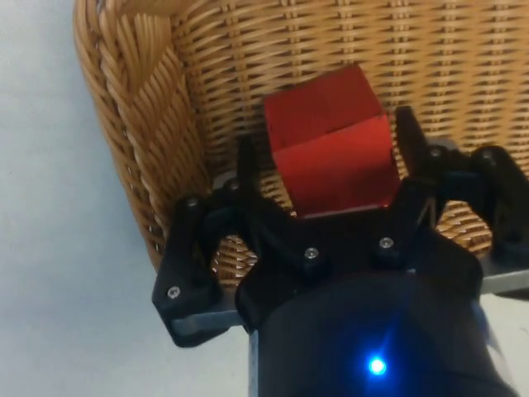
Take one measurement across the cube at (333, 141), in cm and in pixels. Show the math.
Real span: about 5.0 cm
Edges: (271, 151), (390, 132)
Span in the image = sqrt((390 - 271)^2 + (151 - 132)^2) = 121 px
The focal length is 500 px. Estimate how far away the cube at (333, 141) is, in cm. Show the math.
Depth = focal length * real span / span in the image = 500 * 5.0 / 121 = 20.7 cm
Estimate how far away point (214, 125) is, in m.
0.258
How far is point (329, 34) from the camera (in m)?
0.234
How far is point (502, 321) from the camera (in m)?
0.429
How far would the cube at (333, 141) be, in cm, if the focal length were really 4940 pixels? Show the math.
Depth = focal length * real span / span in the image = 4940 * 5.0 / 121 = 204.1 cm
